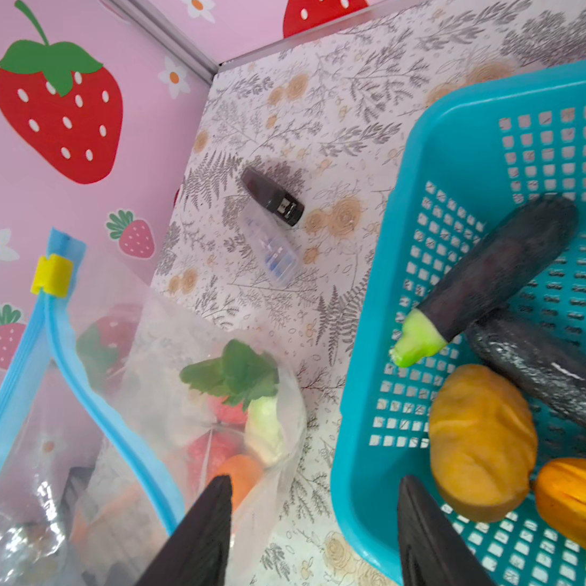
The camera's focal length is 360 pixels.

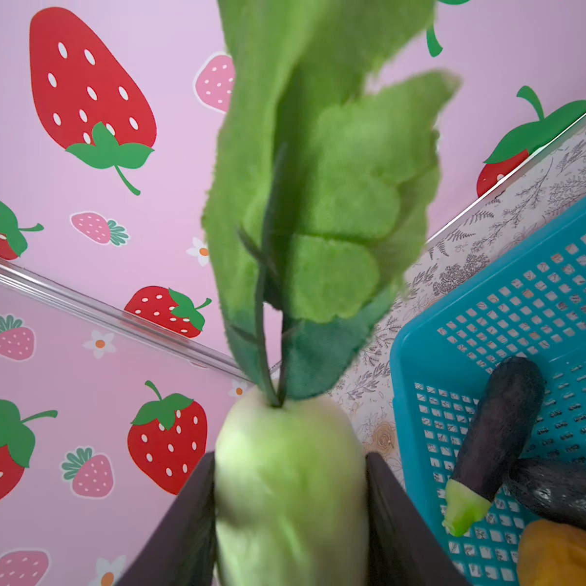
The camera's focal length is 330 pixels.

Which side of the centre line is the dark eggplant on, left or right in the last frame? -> right
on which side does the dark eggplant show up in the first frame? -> right
